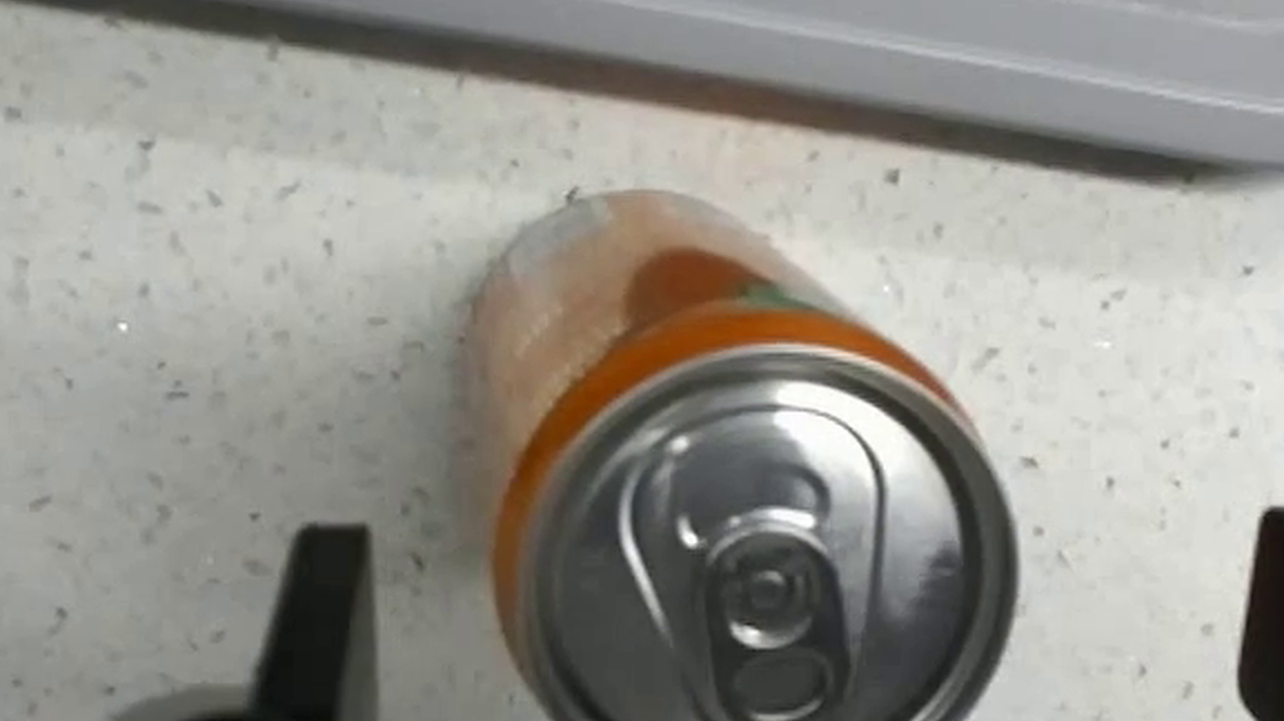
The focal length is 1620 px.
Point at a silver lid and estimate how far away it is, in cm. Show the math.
Location: (764, 586)
Endpoints: (521, 578), (1013, 578)
Span in the image = 1013 - 521 = 492 px
Physical span ≈ 5.4 cm
Distance from the camera = focal length · physical span / span in the image = 1620 · 5.4 / 492 = 17.8 cm
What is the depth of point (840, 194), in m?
0.27
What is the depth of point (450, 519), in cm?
27.6
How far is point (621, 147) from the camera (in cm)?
26.1
